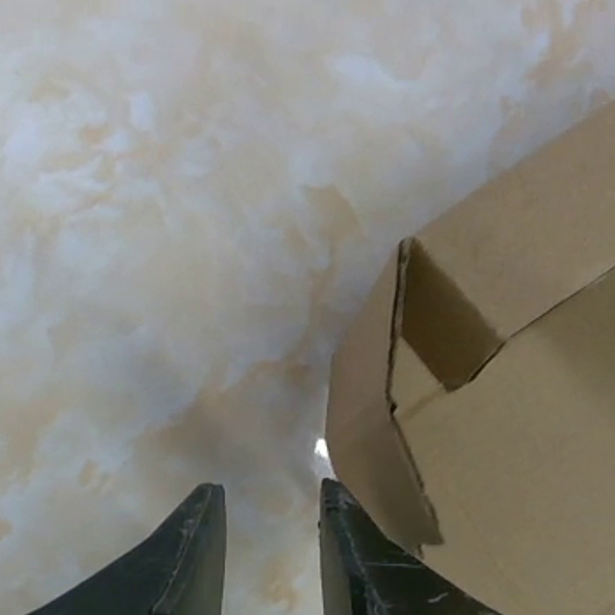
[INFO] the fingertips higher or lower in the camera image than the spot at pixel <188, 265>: lower
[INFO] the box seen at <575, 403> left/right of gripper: right
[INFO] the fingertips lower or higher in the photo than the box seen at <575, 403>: lower
